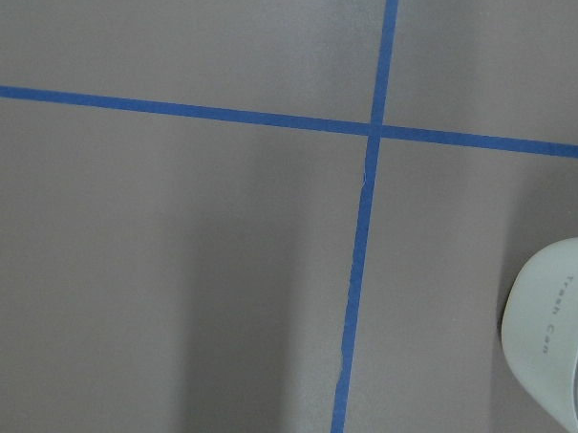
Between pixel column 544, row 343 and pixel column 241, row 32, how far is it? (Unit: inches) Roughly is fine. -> About 13 in apart.
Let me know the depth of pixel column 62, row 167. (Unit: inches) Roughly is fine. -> I'd estimate 15 in.
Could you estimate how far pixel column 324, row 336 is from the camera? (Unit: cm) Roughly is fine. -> Its depth is about 36 cm.
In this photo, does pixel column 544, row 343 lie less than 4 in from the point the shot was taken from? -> No
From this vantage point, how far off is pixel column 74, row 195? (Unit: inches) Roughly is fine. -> I'd say 15 in.
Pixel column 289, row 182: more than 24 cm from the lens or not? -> Yes
